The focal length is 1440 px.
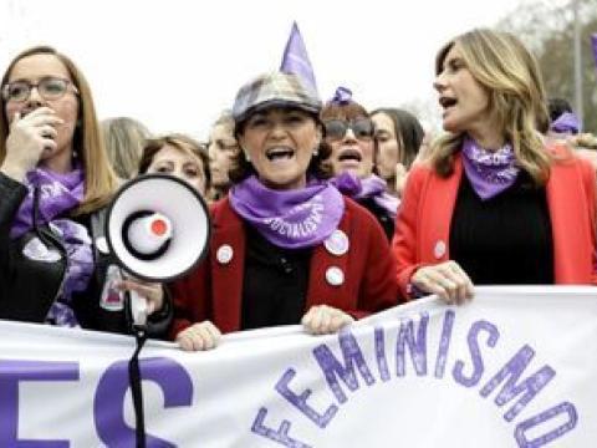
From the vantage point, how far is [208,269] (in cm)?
427

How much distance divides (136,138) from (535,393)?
2.38 meters

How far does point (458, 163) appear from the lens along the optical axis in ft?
15.1

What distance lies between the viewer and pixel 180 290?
4.27 m

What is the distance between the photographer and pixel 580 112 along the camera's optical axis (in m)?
33.2

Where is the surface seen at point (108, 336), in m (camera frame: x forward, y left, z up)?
(4.10, 0.54, -0.32)

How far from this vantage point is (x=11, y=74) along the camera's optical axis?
4409 millimetres

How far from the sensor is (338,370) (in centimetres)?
416

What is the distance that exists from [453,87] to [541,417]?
1104 millimetres

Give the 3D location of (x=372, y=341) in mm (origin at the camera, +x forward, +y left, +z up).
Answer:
(4175, -215, -341)

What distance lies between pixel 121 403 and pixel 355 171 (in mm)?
2023

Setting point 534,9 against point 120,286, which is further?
point 534,9

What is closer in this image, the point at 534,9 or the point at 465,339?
the point at 465,339

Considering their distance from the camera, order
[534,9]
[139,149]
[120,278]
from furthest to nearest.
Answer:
[534,9] > [139,149] > [120,278]

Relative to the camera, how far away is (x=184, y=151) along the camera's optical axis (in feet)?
18.3

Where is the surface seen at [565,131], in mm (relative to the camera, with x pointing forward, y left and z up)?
(6687, -1237, 430)

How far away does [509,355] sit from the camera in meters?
4.21

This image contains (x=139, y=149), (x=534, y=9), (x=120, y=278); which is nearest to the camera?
(x=120, y=278)

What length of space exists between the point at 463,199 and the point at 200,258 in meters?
1.11

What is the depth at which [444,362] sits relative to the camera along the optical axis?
4.19m

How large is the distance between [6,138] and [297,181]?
0.89 meters

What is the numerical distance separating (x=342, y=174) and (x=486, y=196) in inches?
41.5

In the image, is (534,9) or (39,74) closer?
(39,74)
